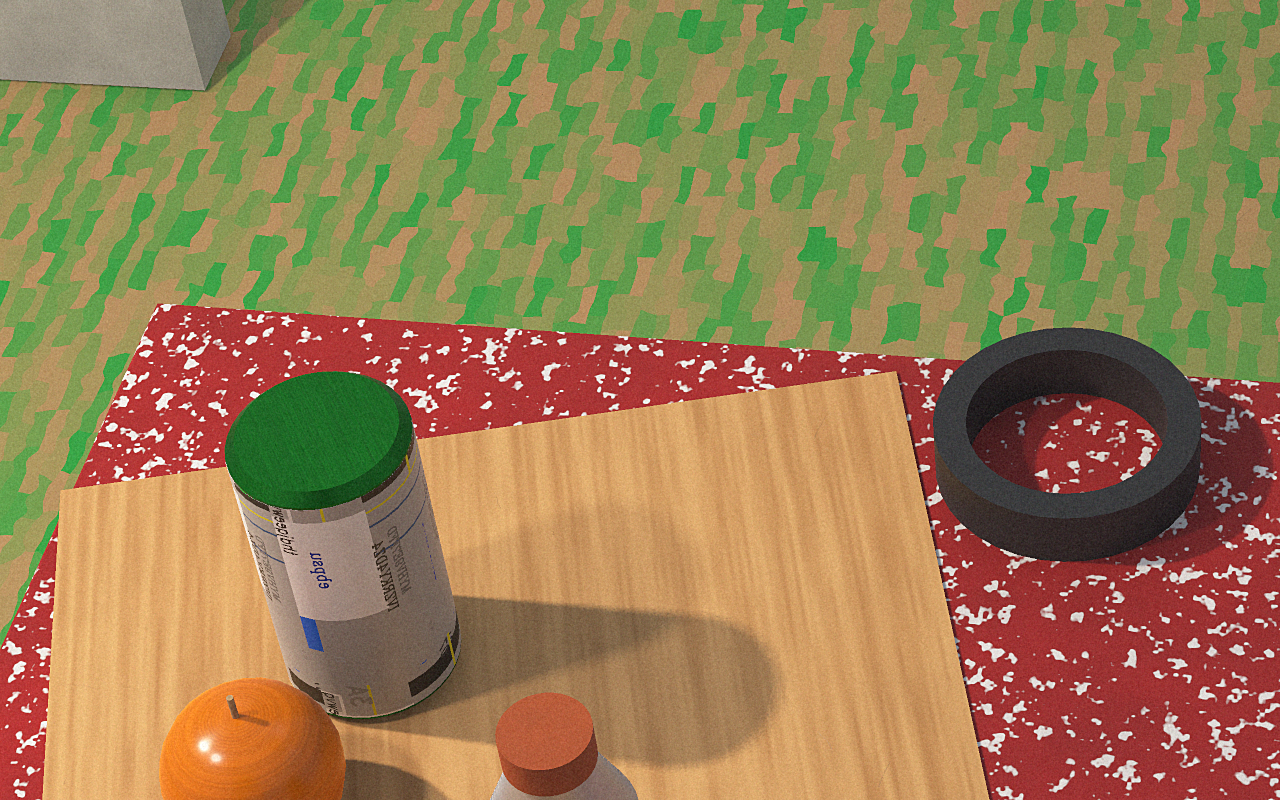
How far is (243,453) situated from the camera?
1.062m

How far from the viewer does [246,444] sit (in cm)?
106.5

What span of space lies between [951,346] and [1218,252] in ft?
0.808

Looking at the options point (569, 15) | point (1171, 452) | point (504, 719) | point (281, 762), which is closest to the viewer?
point (504, 719)

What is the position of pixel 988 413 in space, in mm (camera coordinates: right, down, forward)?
(136, 5, 1202)

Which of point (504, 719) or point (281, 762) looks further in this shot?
point (281, 762)

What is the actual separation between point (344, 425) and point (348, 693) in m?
0.110

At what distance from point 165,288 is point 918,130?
680 mm

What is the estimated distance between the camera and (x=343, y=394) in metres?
1.077

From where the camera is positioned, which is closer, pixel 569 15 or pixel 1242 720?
pixel 1242 720

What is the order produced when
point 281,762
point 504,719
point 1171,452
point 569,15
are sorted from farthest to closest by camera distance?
point 569,15, point 1171,452, point 281,762, point 504,719

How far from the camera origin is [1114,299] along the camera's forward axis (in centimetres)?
256.0

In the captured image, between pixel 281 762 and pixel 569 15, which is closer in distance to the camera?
pixel 281 762

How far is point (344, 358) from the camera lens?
127.0 centimetres

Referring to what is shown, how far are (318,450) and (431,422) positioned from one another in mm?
182

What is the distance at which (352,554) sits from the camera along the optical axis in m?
1.064

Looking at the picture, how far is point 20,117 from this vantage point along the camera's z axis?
2890 mm

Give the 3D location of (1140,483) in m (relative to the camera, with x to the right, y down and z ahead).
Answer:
(0.185, 0.031, 1.141)

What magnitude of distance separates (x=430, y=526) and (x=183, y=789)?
126 mm

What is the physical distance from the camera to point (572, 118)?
2.801 m

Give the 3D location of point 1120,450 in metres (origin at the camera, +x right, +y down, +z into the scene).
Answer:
(0.185, 0.019, 1.187)

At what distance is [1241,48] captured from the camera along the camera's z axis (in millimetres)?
2769

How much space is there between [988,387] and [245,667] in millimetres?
304
